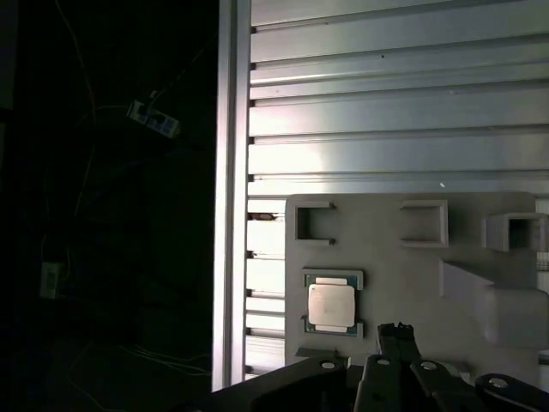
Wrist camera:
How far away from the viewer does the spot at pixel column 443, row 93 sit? 30.9 centimetres
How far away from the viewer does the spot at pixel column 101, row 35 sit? 133.4 centimetres
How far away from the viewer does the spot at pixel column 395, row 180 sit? 31.8 centimetres
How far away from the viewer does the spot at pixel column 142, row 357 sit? 125.4 centimetres
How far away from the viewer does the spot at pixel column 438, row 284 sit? 30.1 centimetres
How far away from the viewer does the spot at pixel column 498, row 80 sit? 29.7 centimetres
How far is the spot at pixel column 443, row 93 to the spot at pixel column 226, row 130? 21.3 centimetres
